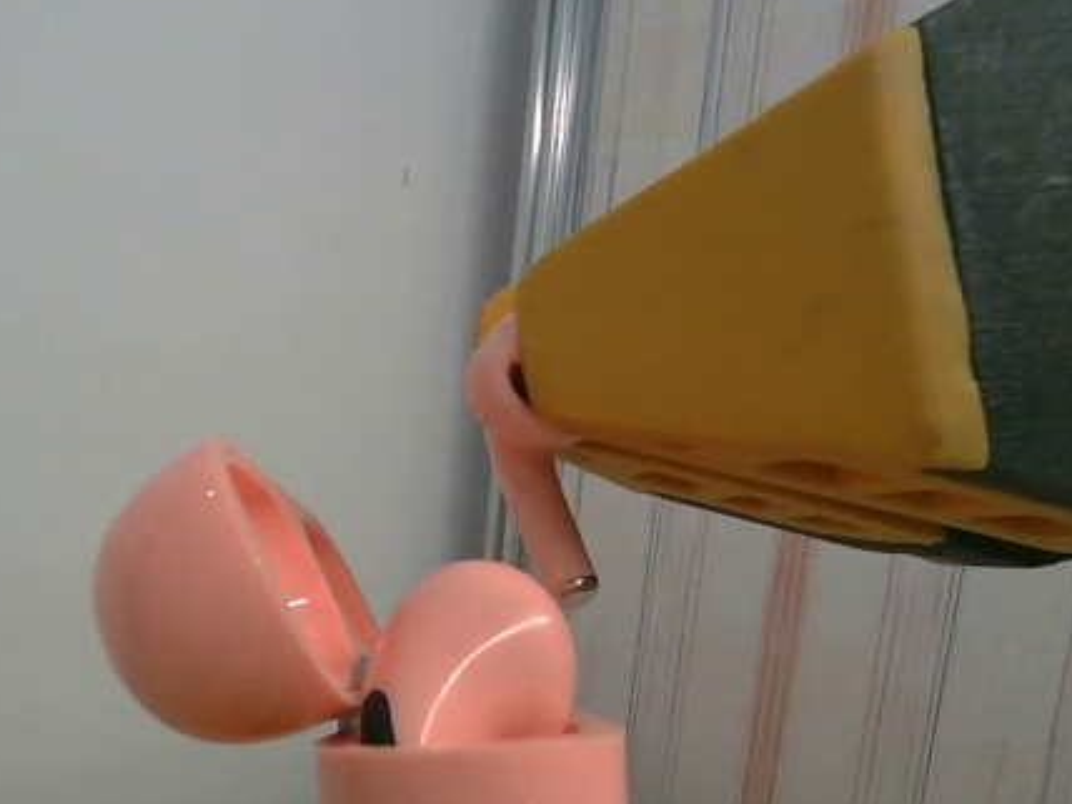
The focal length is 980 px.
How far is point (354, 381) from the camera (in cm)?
80.2
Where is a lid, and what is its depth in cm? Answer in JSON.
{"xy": [239, 632], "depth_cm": 7.0}
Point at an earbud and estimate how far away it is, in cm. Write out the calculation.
Location: (472, 664)
Edges: (376, 654), (574, 654)
Size in the image = 574 − 376 = 198 px
Real size ≈ 1.5 cm
Distance = focal length × real size / size in the image = 980 × 1.5 / 198 = 7.4 cm
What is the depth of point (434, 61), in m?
0.81
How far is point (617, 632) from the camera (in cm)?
86.5
